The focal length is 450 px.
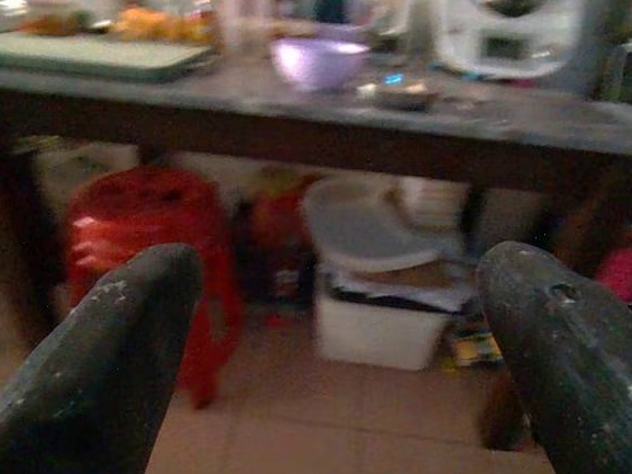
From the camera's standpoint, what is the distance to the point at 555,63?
881mm

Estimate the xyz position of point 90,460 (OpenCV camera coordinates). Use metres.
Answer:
(-0.030, 0.029, 0.058)

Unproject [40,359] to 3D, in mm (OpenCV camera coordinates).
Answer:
(-37, 17, 60)

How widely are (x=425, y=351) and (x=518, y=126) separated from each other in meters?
0.61

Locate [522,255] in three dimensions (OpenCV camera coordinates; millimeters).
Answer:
(42, 4, 91)

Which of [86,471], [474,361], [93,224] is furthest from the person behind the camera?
[474,361]

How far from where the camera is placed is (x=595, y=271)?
2.217 feet

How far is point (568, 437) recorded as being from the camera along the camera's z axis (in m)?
0.07

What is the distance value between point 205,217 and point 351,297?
0.35 m

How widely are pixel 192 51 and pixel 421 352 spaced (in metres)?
0.80

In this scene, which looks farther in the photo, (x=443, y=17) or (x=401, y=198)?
(x=401, y=198)

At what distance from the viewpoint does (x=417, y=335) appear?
3.283 feet

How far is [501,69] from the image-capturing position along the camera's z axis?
0.89 meters

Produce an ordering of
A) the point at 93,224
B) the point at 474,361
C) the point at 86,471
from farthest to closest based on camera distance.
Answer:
the point at 474,361 > the point at 93,224 > the point at 86,471

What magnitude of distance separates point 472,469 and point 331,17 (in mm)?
1072

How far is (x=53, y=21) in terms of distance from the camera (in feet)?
2.66

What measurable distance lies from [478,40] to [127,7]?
801mm

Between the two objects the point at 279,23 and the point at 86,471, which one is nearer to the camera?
the point at 86,471

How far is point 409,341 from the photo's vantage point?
101.6 cm

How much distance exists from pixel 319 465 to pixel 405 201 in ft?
2.13

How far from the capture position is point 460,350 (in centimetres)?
105.3

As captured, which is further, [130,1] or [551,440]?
[130,1]

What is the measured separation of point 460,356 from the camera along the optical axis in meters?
1.05
